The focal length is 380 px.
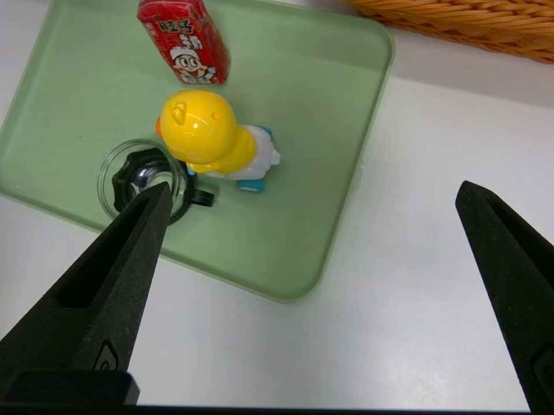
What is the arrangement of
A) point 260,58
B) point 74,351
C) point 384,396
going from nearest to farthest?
point 74,351 → point 384,396 → point 260,58

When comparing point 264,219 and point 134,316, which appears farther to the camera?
point 264,219

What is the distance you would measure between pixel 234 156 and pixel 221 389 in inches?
8.08

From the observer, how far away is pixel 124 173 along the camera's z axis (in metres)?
0.341

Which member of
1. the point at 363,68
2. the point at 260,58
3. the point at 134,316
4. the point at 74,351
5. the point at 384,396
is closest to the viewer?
the point at 74,351

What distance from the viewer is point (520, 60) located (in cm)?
32.1

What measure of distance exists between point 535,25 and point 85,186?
1.336 ft

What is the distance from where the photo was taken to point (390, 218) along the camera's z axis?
323 millimetres

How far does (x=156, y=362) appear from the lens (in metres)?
0.346

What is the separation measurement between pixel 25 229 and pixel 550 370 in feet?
1.509

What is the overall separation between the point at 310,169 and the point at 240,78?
118mm

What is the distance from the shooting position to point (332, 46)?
0.356 metres

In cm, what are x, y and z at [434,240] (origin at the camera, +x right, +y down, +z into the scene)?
(13.2, 2.7, 31.3)

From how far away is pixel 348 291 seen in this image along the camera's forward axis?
32.1cm

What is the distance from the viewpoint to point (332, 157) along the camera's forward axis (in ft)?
1.115

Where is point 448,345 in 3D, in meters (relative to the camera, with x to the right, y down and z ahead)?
(0.138, 0.111, 0.298)

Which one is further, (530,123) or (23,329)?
(530,123)

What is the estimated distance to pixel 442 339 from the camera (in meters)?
0.299

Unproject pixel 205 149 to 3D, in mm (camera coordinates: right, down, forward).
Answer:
(-49, -40, 259)

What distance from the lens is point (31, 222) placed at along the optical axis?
39.8cm

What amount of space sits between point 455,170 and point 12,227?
0.449 metres

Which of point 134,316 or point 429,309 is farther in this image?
point 429,309

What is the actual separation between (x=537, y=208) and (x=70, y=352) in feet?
1.125
